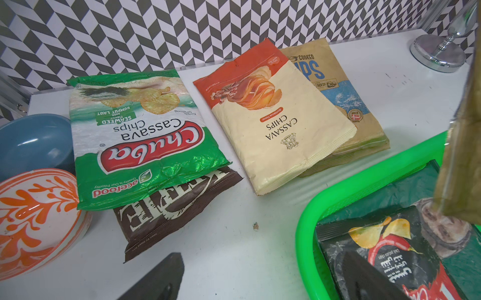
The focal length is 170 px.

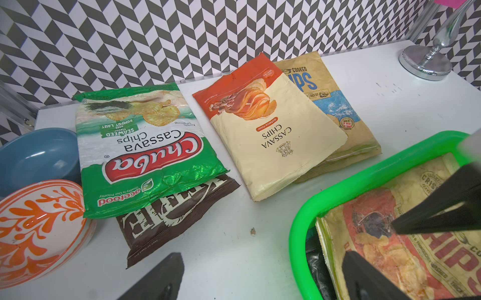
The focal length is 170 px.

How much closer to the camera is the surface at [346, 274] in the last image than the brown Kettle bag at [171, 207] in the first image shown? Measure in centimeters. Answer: 14.2
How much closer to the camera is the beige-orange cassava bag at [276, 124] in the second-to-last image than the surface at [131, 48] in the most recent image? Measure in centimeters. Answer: 4.8
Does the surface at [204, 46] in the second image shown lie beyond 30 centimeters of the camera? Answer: Yes
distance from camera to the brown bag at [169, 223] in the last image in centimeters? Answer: 24.3
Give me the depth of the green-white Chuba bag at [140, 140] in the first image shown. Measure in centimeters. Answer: 26.5
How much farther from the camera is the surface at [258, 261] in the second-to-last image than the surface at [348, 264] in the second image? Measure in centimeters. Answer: 15.4
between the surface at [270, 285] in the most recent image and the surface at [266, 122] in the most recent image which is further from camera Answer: surface at [266, 122] in the most recent image
